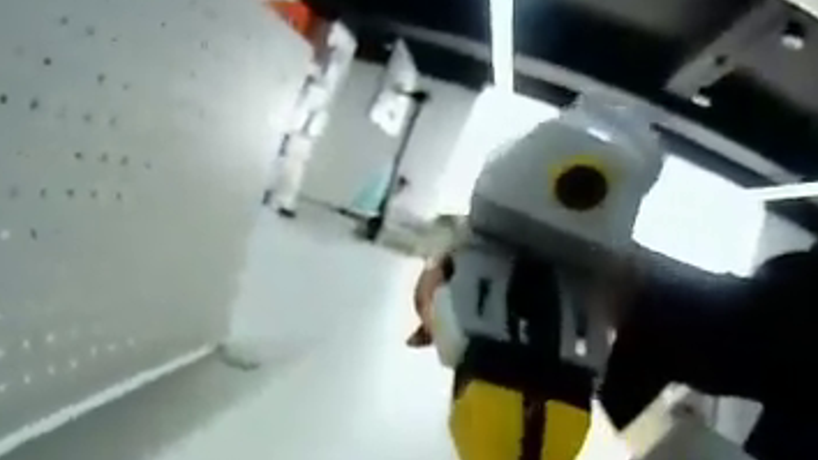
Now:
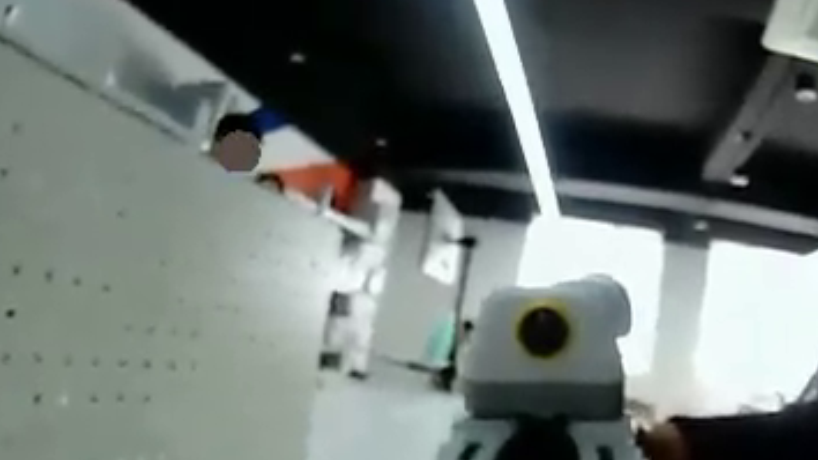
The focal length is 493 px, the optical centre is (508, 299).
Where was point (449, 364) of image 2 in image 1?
[377, 214]
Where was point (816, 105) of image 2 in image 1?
[799, 54]
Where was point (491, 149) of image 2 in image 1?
[458, 14]
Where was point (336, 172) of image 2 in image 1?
[298, 9]
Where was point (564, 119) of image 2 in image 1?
[542, 0]
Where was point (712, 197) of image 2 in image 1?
[670, 109]
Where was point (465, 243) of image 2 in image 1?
[416, 98]
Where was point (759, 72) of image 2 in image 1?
[750, 6]
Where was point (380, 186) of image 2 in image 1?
[337, 30]
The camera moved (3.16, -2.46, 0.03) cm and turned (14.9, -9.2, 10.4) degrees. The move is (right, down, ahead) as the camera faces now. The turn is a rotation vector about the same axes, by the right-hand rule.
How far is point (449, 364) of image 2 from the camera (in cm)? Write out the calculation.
Same point in image 1: (377, 214)
Lens distortion: small
Corrected for the turn = (377, 214) rotated by (-14.9, 9.2, -10.4) degrees = (458, 360)
Parallax in x = 458 - 449 = 9 px, too small to triangulate
Depth ≈ 222.1 cm
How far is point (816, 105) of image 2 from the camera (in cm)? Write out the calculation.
Same point in image 1: (799, 54)
Lens distortion: too large to triangulate
Depth ≈ 290.0 cm
